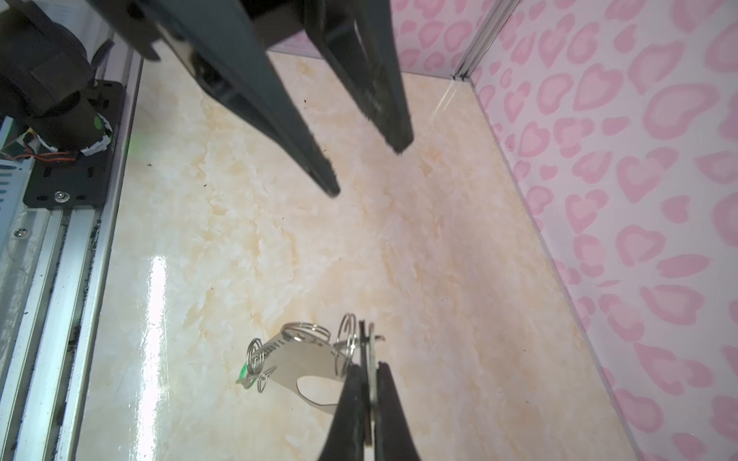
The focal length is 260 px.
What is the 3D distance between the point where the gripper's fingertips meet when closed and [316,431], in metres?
0.274

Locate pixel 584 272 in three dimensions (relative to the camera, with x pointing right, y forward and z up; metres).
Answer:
(0.415, 0.494, -0.074)

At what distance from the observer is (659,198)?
394mm

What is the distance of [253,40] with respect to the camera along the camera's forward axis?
7.0 cm

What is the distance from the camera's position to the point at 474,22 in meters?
0.636

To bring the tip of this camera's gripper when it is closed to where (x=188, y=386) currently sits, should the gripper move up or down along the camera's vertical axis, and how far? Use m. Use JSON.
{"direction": "down", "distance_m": 0.110}

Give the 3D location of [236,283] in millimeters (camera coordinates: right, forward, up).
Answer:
(-171, 339, -63)

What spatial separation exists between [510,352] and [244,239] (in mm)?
440

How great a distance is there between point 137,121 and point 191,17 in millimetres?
454

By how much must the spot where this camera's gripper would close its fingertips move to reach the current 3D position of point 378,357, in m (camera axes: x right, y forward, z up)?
(0.016, 0.260, -0.110)

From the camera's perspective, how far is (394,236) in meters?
0.436

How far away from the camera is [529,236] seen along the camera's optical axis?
1.738ft

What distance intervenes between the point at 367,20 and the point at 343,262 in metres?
0.331

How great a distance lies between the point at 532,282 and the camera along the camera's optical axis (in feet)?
1.594

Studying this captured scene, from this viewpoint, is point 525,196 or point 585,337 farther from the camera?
point 525,196

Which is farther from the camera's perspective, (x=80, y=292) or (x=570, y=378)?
(x=570, y=378)

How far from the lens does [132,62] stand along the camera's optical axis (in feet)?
1.387

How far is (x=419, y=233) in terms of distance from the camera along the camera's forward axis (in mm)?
454

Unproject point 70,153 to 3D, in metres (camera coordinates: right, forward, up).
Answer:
(-0.374, 0.326, 0.093)

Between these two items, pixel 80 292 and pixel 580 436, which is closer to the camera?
pixel 80 292

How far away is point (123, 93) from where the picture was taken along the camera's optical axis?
0.394 meters

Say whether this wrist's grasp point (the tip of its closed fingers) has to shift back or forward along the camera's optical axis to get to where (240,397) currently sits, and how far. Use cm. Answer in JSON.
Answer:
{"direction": "forward", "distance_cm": 20.0}

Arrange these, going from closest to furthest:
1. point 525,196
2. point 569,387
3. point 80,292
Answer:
1. point 80,292
2. point 569,387
3. point 525,196

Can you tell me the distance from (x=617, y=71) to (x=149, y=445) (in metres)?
0.802

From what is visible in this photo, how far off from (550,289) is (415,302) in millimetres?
286

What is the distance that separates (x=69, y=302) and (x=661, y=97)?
0.820 meters

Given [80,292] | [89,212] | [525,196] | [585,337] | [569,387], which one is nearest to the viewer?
[80,292]
